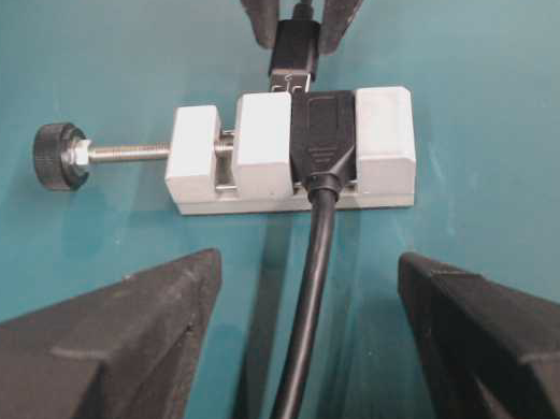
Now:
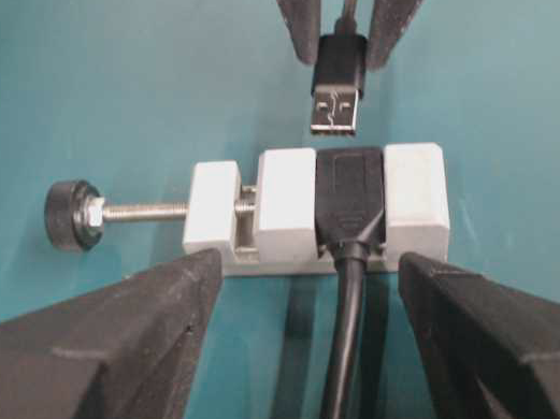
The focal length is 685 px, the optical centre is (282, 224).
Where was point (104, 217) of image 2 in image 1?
[90, 158]
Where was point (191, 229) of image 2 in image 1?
[173, 167]
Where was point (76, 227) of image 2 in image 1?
[64, 167]
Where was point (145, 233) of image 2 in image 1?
[130, 172]
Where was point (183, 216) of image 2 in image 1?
[165, 156]
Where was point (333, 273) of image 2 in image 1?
[307, 207]
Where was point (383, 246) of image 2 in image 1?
[354, 182]
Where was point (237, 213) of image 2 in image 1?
[216, 153]
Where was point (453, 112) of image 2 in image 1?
[423, 61]
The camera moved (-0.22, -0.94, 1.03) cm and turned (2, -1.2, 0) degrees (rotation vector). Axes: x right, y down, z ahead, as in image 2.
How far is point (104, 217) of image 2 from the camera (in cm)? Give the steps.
Match in image 1: (90, 158)
Lens distortion: small
With the camera's turn undone = (90, 158) rotated by (-2, 1.2, 0) degrees = (106, 182)
Shift in y = 182 - 217 = -35 px
Pixels from centre = 182 - 224 = -42 px
Depth = (focal length · move down - pixels from centre · move ahead) / shift = (685 · (-0.94) - (-42) · 1.03) / (-35) = (-643.9 - (-43.26)) / (-35) = -600.64 / (-35) = 17.2 cm
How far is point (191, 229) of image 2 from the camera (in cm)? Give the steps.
Match in image 1: (173, 167)
Lens distortion: small
With the camera's turn undone = (173, 167) rotated by (-2, 1.2, 0) degrees = (188, 191)
Shift in y = 191 - 229 = -38 px
Pixels from centre = 191 - 224 = -33 px
Depth = (focal length · move down - pixels from centre · move ahead) / shift = (685 · (-0.94) - (-33) · 1.03) / (-38) = (-643.9 - (-33.99)) / (-38) = -609.91 / (-38) = 16.1 cm
